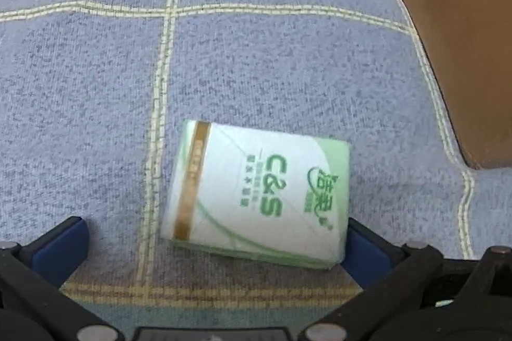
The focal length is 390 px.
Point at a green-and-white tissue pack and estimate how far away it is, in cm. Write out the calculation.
Position in the image: (252, 194)
Endpoints: (171, 182), (347, 207)
Apparent size = √((347 - 171)² + (207 - 182)²) = 178 px
True size ≈ 6.0 cm
Distance = focal length · true size / apparent size = 390 · 6.0 / 178 = 13.1 cm
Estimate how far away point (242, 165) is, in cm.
12.9
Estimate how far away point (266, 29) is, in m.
0.202
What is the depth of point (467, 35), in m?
0.158
